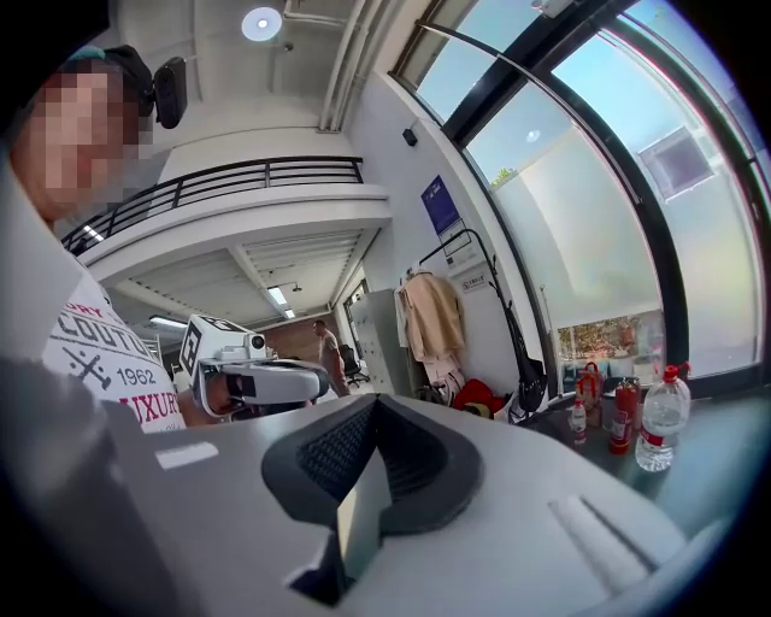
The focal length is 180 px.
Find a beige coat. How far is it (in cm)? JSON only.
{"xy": [429, 300], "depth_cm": 157.6}
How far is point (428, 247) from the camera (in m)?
1.798
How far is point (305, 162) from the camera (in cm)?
221.7
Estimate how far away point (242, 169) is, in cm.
181.1
